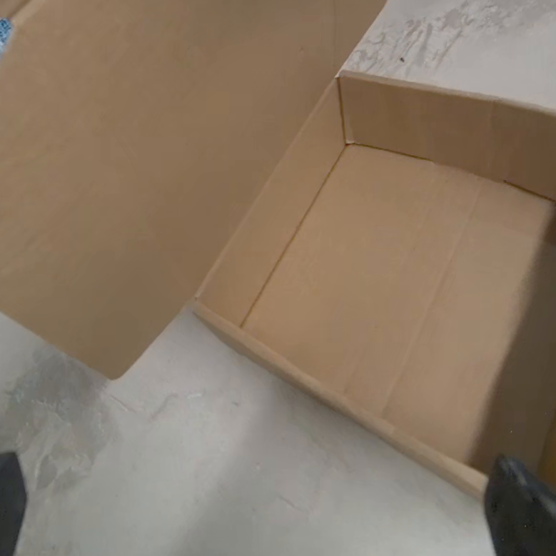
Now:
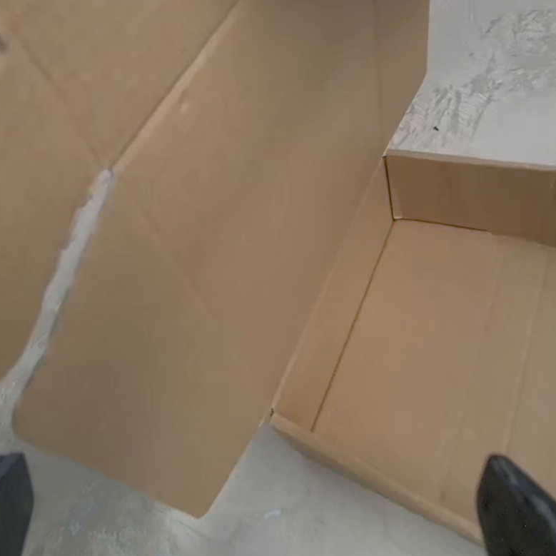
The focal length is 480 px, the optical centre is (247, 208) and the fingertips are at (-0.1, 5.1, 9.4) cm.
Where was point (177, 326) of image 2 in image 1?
[84, 191]
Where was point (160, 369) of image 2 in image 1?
[66, 228]
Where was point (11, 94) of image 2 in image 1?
out of view
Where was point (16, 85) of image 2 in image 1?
out of view
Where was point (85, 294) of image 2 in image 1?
out of view
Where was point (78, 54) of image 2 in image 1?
out of view
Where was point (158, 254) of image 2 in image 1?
[60, 115]
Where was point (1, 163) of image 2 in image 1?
out of view
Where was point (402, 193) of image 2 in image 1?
[353, 117]
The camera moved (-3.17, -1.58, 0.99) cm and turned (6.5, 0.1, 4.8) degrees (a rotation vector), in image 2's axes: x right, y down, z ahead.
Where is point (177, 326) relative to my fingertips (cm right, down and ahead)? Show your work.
In image 1: (84, 191)
Lens distortion: small
With the camera's turn undone = (84, 191) rotated by (-6.5, -0.1, -4.8) degrees = (84, 259)
Parallax in x = 84 - 177 = -93 px
Pixels from centre = 84 - 247 = -163 px
Depth = (focal length * move right - pixels from centre * move ahead) / parallax = (480 * (-3.17) - (-163) * 0.99) / (-93) = (-1521.6 - (-161.37)) / (-93) = -1360.23 / (-93) = 14.6 cm
Right of the camera ~ -2.1 cm
Down from the camera ~ 3.4 cm
From the fingertips = (right, down, depth) - fingertips = (-2.1, 3.4, 14.6) - (-0.1, 5.1, 9.4) = (-2.0, -1.7, 5.2) cm
Between the fingers? no
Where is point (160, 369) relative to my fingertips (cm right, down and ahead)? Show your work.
In image 1: (66, 228)
Lens distortion: small
With the camera's turn undone = (66, 228) rotated by (-6.5, -0.1, -4.8) degrees = (67, 298)
Parallax in x = 67 - 160 = -93 px
Pixels from centre = 67 - 247 = -180 px
Depth = (focal length * move right - pixels from centre * move ahead) / parallax = (480 * (-3.17) - (-180) * 0.99) / (-93) = (-1521.6 - (-178.2)) / (-93) = -1343.4 / (-93) = 14.4 cm
Right of the camera ~ -2.6 cm
Down from the camera ~ 4.5 cm
From the fingertips = (right, down, depth) - fingertips = (-2.6, 4.5, 14.4) - (-0.1, 5.1, 9.4) = (-2.5, -0.6, 5.0) cm
Between the fingers? no
